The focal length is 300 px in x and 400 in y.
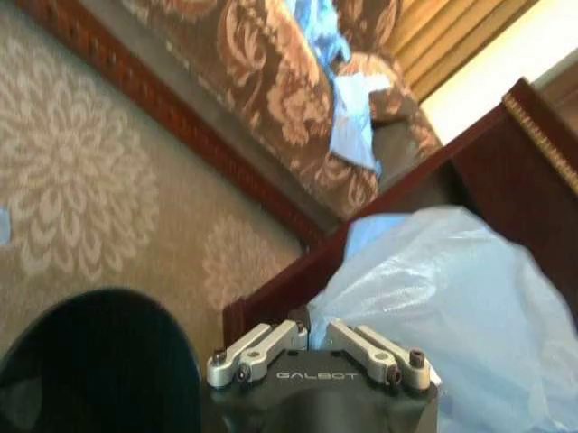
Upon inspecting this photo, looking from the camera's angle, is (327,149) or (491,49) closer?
(327,149)

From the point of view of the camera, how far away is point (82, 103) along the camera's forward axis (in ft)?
2.343

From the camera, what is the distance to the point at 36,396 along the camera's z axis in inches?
15.34

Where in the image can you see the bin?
[99, 361]

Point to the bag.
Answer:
[451,308]

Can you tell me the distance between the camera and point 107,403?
439mm

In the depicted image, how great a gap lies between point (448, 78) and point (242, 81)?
3.085 meters

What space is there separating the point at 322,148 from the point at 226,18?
0.406 meters

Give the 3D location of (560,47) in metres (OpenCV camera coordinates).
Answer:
(2.050, -0.988, 2.246)

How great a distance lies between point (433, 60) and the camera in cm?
292.7

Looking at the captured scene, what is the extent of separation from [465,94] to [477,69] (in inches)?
8.51

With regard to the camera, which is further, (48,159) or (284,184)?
(284,184)

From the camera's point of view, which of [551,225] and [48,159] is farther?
[48,159]

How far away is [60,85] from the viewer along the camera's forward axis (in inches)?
26.91

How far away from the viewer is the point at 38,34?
0.685m

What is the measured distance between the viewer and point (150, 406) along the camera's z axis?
1.393ft

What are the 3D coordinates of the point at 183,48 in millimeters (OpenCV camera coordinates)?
(-236, -277, 631)

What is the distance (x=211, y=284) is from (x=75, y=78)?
1.713 feet

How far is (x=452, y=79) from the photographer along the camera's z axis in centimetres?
279.2
